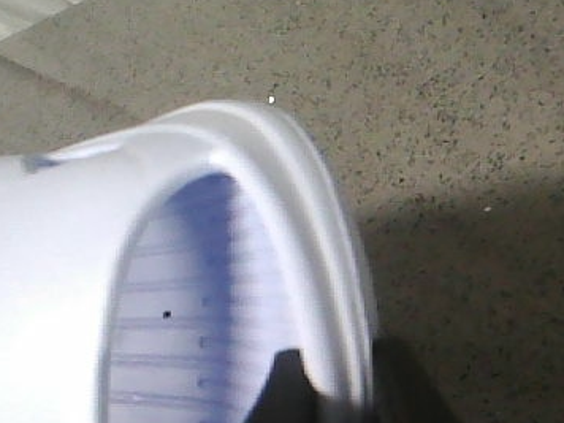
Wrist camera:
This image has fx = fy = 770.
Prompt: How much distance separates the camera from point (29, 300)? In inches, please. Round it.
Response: 5 inches.

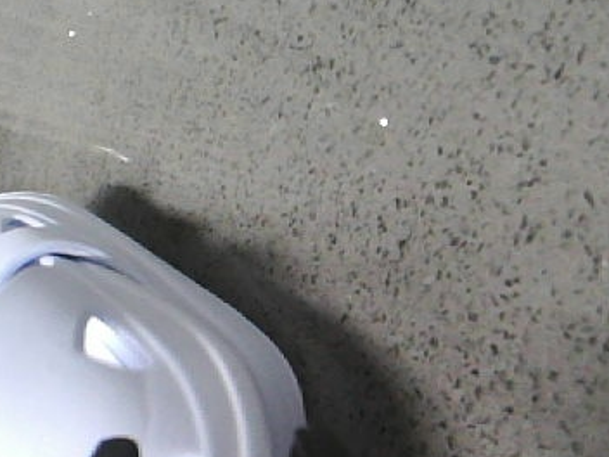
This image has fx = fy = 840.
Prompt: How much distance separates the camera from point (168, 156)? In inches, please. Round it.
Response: 14 inches.

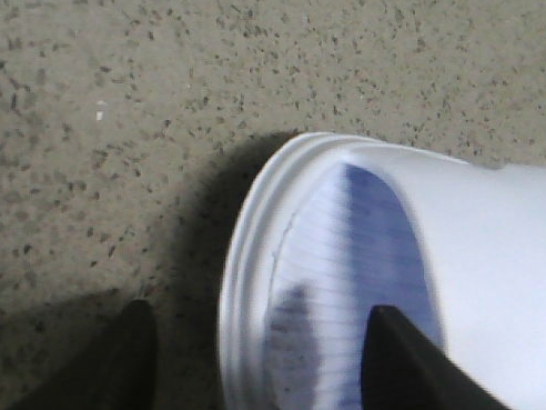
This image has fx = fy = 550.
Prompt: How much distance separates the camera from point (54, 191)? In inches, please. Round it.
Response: 5 inches.

